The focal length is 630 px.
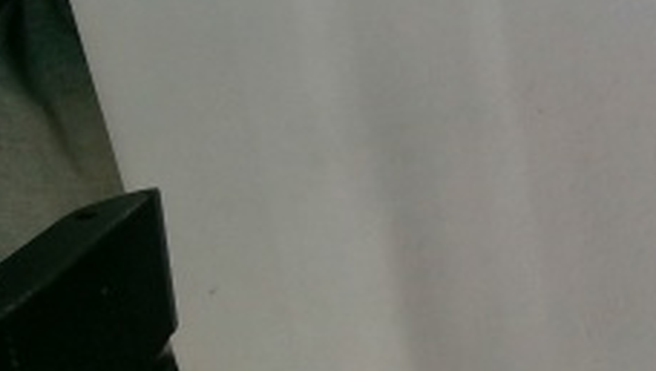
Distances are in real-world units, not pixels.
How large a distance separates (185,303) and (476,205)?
10.5 cm

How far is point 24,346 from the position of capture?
6.8 centimetres

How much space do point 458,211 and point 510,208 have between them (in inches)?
0.69

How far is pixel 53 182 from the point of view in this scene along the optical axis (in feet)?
1.041

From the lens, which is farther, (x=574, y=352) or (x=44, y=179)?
(x=44, y=179)

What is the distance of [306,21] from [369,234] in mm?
73

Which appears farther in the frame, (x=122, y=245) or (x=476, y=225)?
(x=476, y=225)

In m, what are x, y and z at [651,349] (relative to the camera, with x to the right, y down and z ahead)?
(0.112, 0.057, 0.204)

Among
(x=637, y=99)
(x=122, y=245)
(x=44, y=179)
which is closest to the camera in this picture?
(x=122, y=245)

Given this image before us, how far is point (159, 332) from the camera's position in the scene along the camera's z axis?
0.095m

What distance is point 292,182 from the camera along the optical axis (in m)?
0.213

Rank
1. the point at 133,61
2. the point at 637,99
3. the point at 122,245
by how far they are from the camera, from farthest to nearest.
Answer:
the point at 133,61, the point at 637,99, the point at 122,245

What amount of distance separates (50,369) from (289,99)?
147 mm

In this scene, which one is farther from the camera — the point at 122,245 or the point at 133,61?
the point at 133,61

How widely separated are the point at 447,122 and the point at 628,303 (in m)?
0.088

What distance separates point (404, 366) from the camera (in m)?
0.217

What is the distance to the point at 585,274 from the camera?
0.204 meters

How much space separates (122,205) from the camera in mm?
90

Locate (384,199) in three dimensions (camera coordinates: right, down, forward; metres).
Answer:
(0.019, 0.005, 0.210)

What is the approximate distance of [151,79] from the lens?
0.215 meters

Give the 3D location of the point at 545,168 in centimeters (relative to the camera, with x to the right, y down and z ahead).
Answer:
(7.2, -0.6, 20.1)

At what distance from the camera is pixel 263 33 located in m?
0.208

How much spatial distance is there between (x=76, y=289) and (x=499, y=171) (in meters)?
0.154
